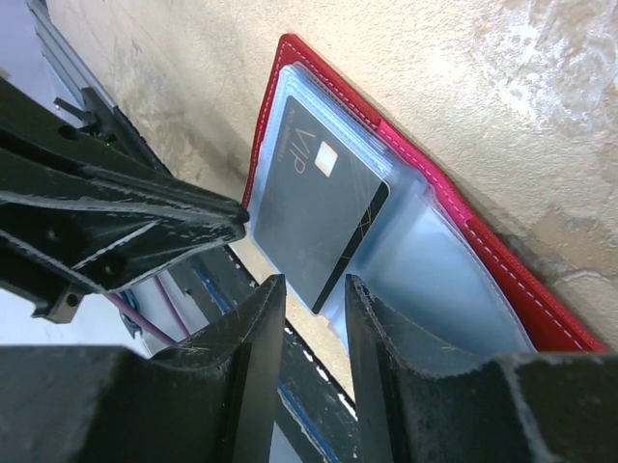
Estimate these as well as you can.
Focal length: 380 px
[INFO] the spot at pixel (100, 285) distance from lens: 18 cm
[INFO] camera-to-spot at pixel (330, 437) distance: 24 cm
[INFO] farther from camera (the spot at pixel (398, 171) vs the spot at pixel (159, 314)): The spot at pixel (159, 314)
[INFO] measured depth of the spot at pixel (268, 45): 16 cm
[INFO] range to the spot at pixel (417, 226): 12 cm
[INFO] the spot at pixel (441, 56) distance to camera: 10 cm
